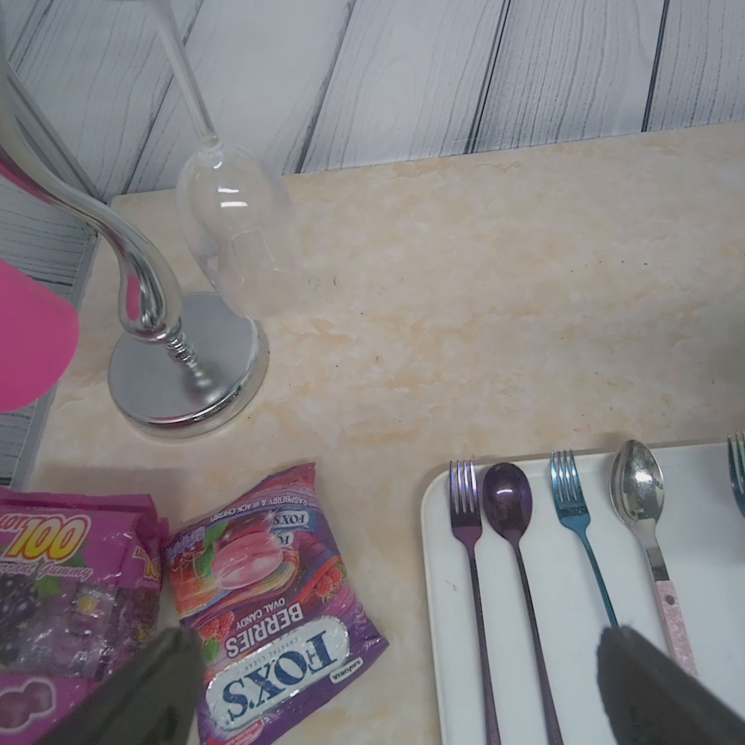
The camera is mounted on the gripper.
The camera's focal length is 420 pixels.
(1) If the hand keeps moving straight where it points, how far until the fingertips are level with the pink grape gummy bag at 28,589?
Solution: 12.4cm forward.
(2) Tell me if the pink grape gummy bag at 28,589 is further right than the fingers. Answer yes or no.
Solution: no
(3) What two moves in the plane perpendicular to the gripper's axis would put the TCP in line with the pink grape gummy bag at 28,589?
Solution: 22.4cm left, then 13.3cm down.
